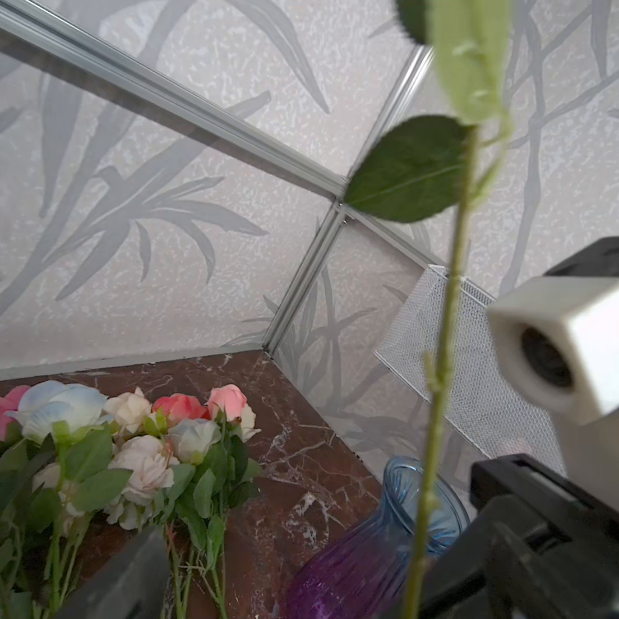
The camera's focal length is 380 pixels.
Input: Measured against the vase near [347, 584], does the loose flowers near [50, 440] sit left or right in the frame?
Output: left
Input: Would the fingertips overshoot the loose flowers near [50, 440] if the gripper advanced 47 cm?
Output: yes
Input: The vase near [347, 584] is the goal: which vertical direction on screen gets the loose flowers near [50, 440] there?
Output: down
